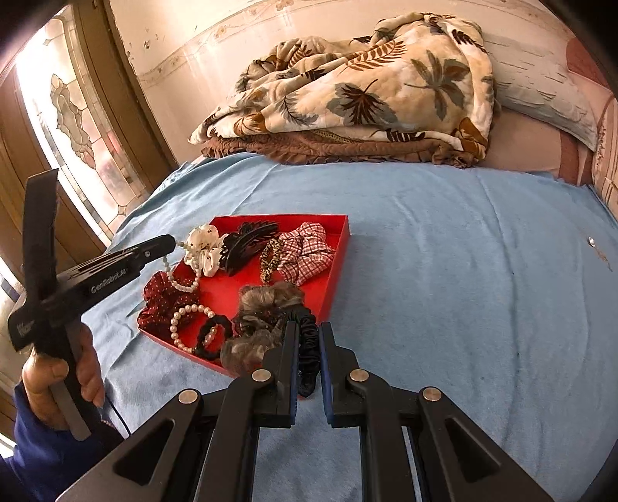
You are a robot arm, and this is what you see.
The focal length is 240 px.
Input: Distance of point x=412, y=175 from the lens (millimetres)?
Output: 415 millimetres.
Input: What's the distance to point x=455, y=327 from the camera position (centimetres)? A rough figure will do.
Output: 21 centimetres.
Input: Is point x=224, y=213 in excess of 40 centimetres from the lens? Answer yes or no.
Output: Yes.
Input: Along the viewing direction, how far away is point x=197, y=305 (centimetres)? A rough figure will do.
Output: 30 centimetres.
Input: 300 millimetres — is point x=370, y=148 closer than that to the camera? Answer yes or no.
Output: No.
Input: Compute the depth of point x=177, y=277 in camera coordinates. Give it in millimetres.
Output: 322 millimetres.
